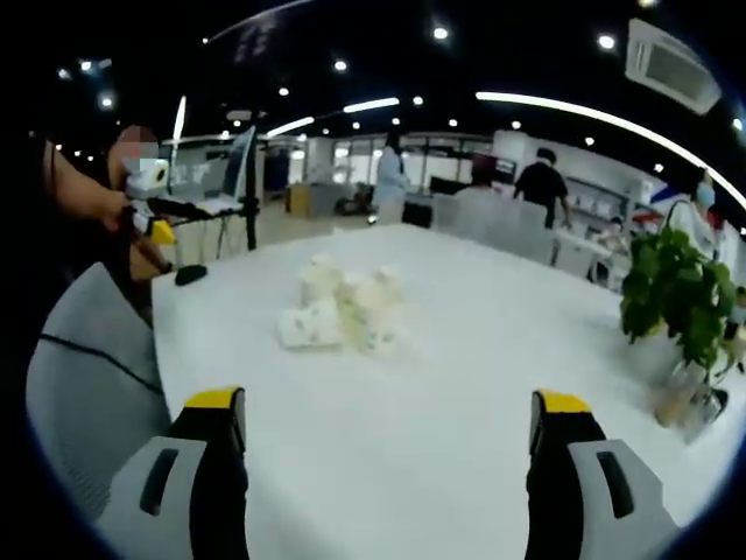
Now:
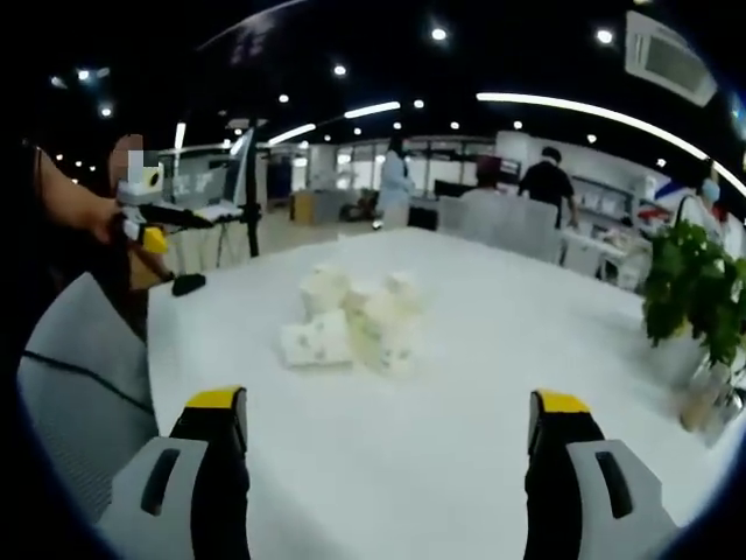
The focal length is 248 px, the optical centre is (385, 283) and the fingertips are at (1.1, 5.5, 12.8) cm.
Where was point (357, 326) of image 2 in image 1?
[347, 312]
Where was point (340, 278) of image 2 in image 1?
[335, 271]
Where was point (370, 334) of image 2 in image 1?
[359, 320]
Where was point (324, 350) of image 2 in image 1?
[318, 333]
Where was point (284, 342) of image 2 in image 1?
[282, 325]
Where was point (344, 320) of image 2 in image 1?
[335, 307]
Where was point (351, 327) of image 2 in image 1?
[342, 313]
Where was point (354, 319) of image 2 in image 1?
[345, 307]
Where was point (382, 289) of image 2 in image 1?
[370, 279]
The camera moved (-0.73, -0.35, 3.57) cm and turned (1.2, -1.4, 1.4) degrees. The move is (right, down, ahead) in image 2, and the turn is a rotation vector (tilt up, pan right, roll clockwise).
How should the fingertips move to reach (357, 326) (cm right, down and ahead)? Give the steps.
Same point in image 1: (347, 312)
Lens distortion: small
Without the rotation = (347, 312) rotated by (-1.2, 1.4, -1.4) degrees = (354, 318)
Shift in y = 318 − 326 = -8 px, too small to triangulate
Depth ≈ 33.0 cm
Right of the camera ≈ -3.9 cm
Down from the camera ≈ 5.8 cm
Offset = (right, down, depth) − fingertips = (-3.9, 5.8, 33.0) − (1.1, 5.5, 12.8) = (-5.0, 0.3, 20.2) cm
Between the fingers? no
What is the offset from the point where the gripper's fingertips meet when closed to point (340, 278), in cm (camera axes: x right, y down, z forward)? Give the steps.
Same point in image 1: (335, 271)
Lens distortion: small
Without the rotation = (335, 271) rotated by (-1.2, 1.4, -1.4) degrees = (341, 277)
Shift in x = 341 − 340 = 1 px, too small to triangulate
Depth ≈ 36.7 cm
Right of the camera = (x − centre x) × depth ÷ focal length = (340 − 385) × 36.7 ÷ 248 = -6.7 cm
Down from the camera = (y − centre y) × depth ÷ focal length = (278 − 283) × 36.7 ÷ 248 = -0.7 cm
Offset = (right, down, depth) − fingertips = (-6.7, -0.7, 36.7) − (1.1, 5.5, 12.8) = (-7.8, -6.2, 23.9) cm
Between the fingers? no
